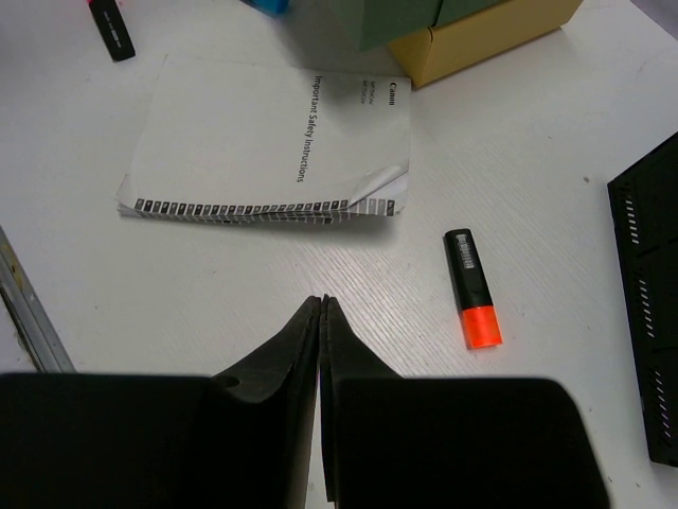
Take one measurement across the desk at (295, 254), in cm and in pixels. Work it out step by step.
Real size ~ 54.3 cm
Edge pixels: (17, 254), (617, 254)
Size in pixels = 617 - 17 = 600 px
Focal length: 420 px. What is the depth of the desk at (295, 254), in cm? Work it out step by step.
Distance = focal length * real size / size in pixels = 420 * 54.3 / 600 = 38.0 cm
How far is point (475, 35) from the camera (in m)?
0.389
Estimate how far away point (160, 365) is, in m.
0.337
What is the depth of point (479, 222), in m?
0.387
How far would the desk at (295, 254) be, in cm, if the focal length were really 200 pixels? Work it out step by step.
Distance = focal length * real size / size in pixels = 200 * 54.3 / 600 = 18.1 cm
